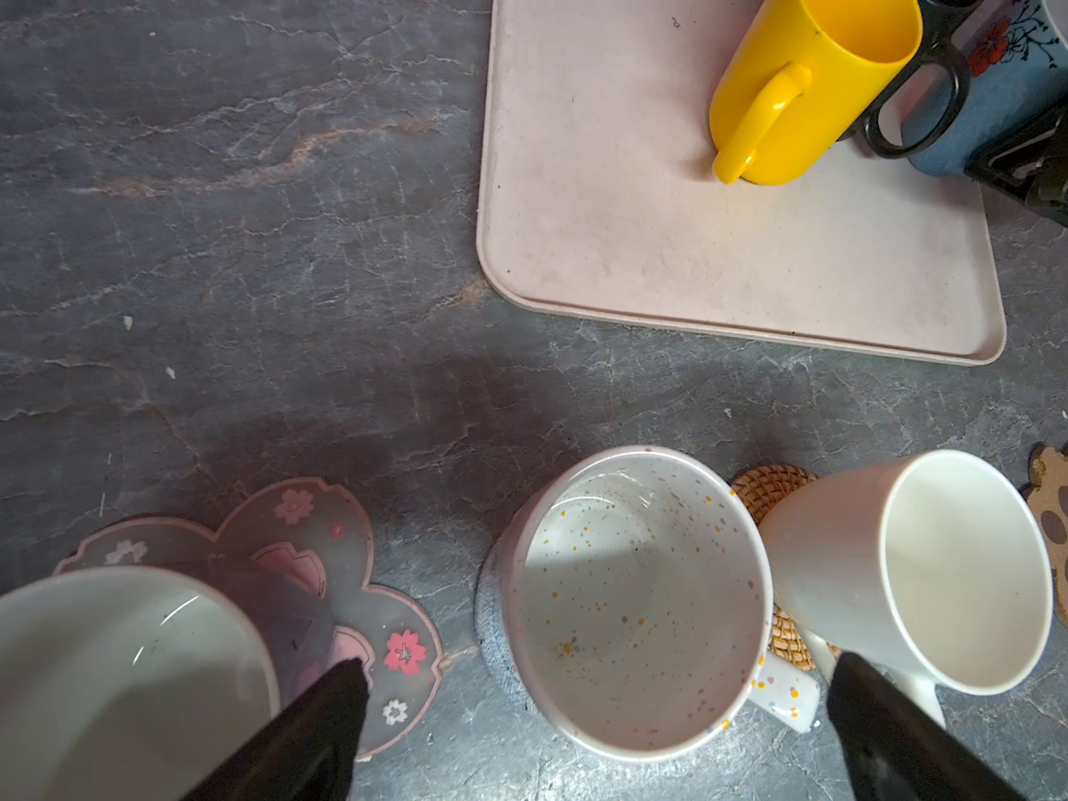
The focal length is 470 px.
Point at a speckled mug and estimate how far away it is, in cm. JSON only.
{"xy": [637, 593], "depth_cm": 23.3}
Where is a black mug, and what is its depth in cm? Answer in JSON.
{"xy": [939, 27], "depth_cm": 27.4}
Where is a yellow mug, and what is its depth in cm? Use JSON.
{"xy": [819, 56], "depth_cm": 23.7}
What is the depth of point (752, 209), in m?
0.322
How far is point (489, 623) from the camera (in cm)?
22.5
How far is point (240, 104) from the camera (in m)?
0.250
